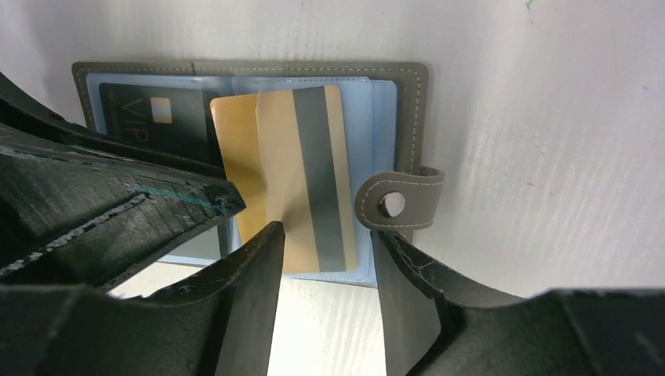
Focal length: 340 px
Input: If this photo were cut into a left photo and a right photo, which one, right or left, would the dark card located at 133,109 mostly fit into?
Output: left
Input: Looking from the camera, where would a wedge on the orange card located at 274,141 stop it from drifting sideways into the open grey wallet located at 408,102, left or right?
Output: right
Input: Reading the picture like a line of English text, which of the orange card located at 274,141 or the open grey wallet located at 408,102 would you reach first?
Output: the orange card
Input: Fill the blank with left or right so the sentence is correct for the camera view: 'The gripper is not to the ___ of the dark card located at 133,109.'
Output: left
